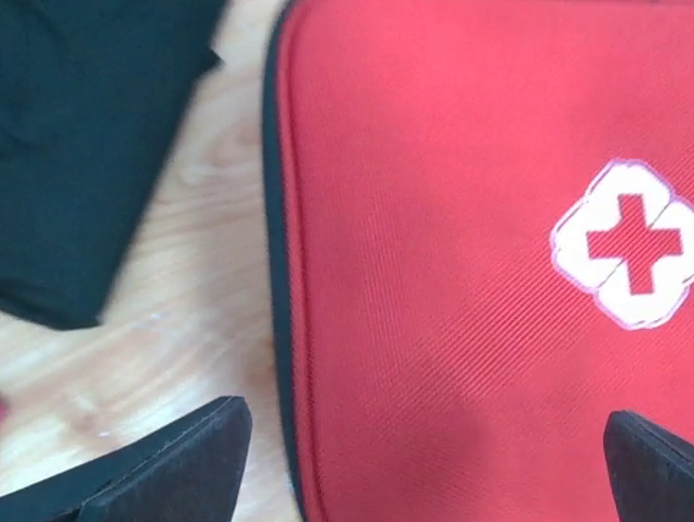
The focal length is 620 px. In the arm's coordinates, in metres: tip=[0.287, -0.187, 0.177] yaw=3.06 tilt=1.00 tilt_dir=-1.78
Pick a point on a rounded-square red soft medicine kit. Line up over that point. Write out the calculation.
Rounded-square red soft medicine kit: at (583, 219)
Spot straight below the gripper: (391, 412)
Gap right in the picture ≈ 0.069 m
Gap up in the picture ≈ 0.071 m
Picture right, in the arm's axes = (cos(yaw), sin(yaw)) = (cos(3.06), sin(3.06)) = (-0.997, 0.082)
Picture up, in the arm's axes = (-sin(yaw), cos(yaw)) = (-0.082, -0.997)
Move = gap right * picture right + gap up * picture up = 0.069 * (-0.997, 0.082) + 0.071 * (-0.082, -0.997) = (-0.075, -0.065) m
Target = tip + move = (0.287, -0.187) + (-0.075, -0.065) = (0.212, -0.252) m
Length of the move = sqrt((-0.075)^2 + (-0.065)^2) = 0.099 m
Already lined up (within 0.02 m)? 0.099 >= 0.02, so no
